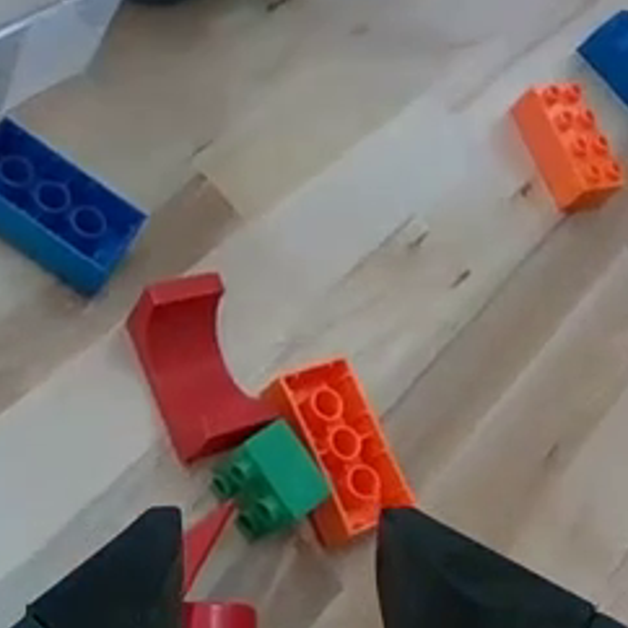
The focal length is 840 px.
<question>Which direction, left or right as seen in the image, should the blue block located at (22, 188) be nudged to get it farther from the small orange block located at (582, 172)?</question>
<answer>left</answer>
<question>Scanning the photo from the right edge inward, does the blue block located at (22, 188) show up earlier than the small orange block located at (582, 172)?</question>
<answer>no</answer>
